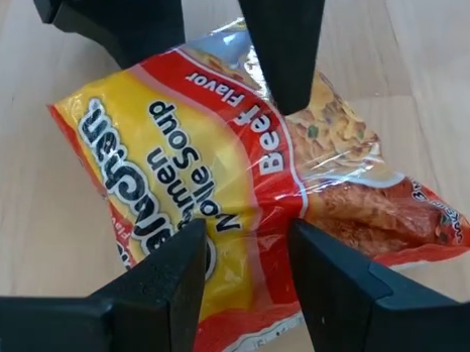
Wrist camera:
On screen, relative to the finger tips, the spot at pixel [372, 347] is lower.
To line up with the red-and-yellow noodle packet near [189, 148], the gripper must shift left.
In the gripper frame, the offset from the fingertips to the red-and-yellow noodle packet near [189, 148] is 1.9 cm left, 2.5 cm up and 1.0 cm forward.
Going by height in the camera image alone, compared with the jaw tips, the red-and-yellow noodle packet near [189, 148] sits higher.
